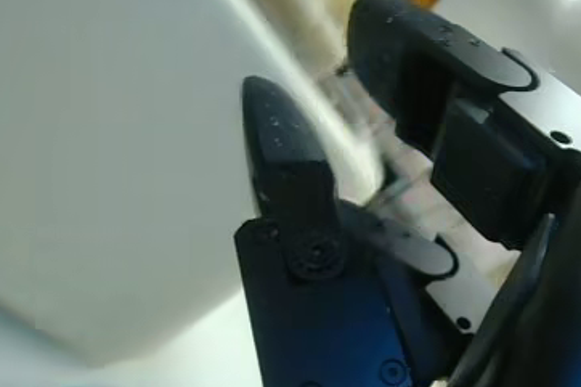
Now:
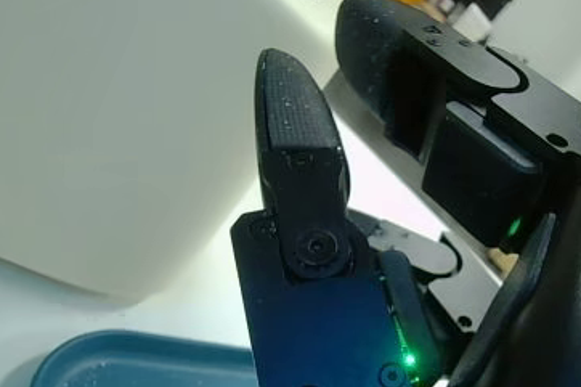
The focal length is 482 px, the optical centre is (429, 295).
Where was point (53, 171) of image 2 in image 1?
[86, 230]
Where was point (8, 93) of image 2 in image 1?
[71, 158]
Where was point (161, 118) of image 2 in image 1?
[206, 204]
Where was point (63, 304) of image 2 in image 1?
[45, 356]
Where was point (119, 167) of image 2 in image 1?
[151, 238]
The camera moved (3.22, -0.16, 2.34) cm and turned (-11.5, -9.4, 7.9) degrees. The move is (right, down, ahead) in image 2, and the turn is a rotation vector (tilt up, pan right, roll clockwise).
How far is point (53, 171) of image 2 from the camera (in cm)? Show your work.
Match in image 1: (86, 230)
Lens distortion: small
Without the rotation = (86, 230) rotated by (11.5, 9.4, -7.9) degrees = (172, 180)
Disparity in x = 172 - 53 = 119 px
Pixels from centre = 172 - 429 = -257 px
Depth = (focal length × move right - pixels from centre × move ahead) / disparity = (482 × 3.22 - (-257) × 2.34) / 119 = (1552.04 - (-601.38)) / 119 = 2153.42 / 119 = 18.1 cm
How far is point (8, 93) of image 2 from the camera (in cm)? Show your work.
Match in image 1: (71, 158)
Lens distortion: too large to triangulate
Estimated depth ≈ 15.9 cm
